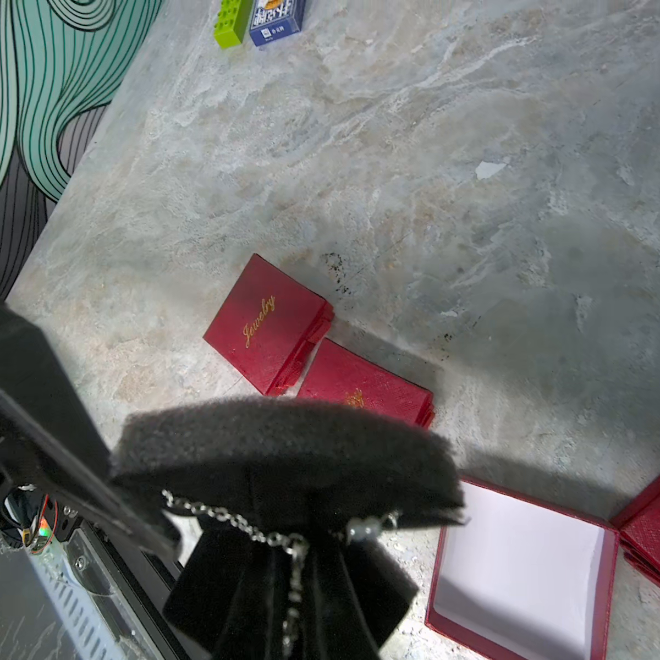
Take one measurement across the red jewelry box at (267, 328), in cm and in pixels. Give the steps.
Actual size ≈ 8.2 cm
Endpoints: (239, 372), (297, 282)
Size in the image = √((297 - 239)² + (372 - 282)²) = 107 px
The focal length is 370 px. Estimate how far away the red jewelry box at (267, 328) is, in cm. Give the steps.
Depth = focal length × actual size / size in the image = 370 × 8.2 / 107 = 28.4 cm
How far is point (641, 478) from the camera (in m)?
0.21
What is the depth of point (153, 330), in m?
0.40
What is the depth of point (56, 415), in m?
0.11
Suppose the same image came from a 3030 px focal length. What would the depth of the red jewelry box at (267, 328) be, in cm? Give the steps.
Depth = focal length × actual size / size in the image = 3030 × 8.2 / 107 = 232.2 cm
